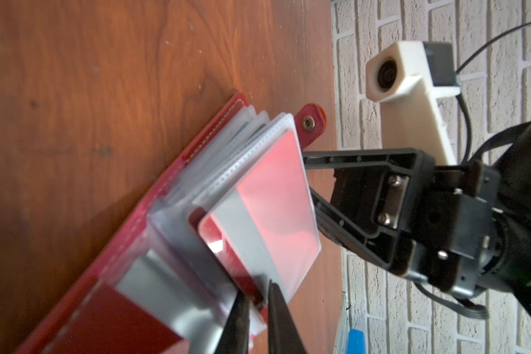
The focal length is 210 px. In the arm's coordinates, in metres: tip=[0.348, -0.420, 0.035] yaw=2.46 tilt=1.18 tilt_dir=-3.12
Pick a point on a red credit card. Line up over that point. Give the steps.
Red credit card: at (274, 202)
Going straight down, the gripper lands at: (222, 289)
Gap right in the image ≈ -0.007 m (measured parallel to the ground, though from here the point appears right of the landing spot)
Gap up in the image ≈ 0.038 m
Image right, in the arm's axes = (cos(yaw), sin(yaw)) = (cos(2.46), sin(2.46)) = (-0.777, 0.630)
Image up, in the arm's axes = (-sin(yaw), cos(yaw)) = (-0.630, -0.777)
Move = gap right × image right + gap up × image up = -0.007 × (-0.777, 0.630) + 0.038 × (-0.630, -0.777) = (-0.019, -0.034) m
New position = tip + move = (0.348, -0.420) + (-0.019, -0.034) = (0.329, -0.454) m
Distance to move = √((-0.019)² + (-0.034)²) = 0.039 m
Lined up before the move (within 0.02 m)? 0.039 ≥ 0.02, so no
